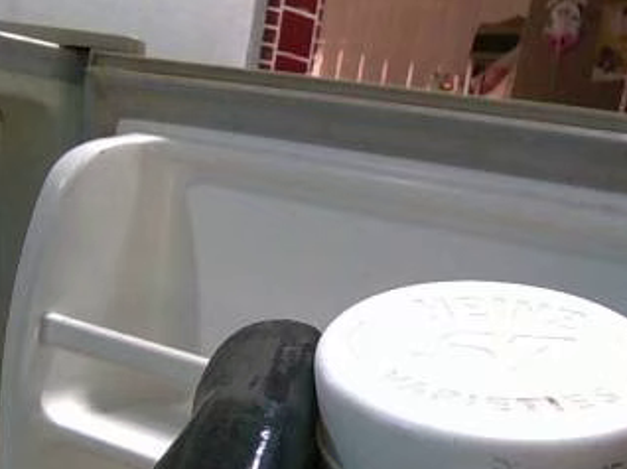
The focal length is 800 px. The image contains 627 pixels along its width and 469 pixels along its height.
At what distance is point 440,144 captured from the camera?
33.2 cm

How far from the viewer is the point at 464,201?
0.312 metres

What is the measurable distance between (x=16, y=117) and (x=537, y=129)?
0.315 meters

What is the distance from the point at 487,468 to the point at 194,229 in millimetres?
336

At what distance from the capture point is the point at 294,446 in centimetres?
7.4

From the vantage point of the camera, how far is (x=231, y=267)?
385 mm

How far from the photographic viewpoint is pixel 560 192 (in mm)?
295

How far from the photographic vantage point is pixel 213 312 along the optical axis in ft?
1.287

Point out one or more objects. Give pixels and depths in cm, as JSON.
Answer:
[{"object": "white-capped jar", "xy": [476, 444], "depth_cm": 6.5}]

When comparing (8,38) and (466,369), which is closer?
(466,369)

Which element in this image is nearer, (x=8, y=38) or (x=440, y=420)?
(x=440, y=420)

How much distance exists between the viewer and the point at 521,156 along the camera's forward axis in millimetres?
310

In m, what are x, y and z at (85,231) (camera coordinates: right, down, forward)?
(-0.098, 0.000, 0.369)

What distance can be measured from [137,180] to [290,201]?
0.072m

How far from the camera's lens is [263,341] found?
0.294 ft

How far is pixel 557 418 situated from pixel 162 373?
0.274 metres

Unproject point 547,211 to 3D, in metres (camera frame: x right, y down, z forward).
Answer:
(0.086, -0.009, 0.293)

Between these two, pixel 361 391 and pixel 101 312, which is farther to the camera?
pixel 101 312
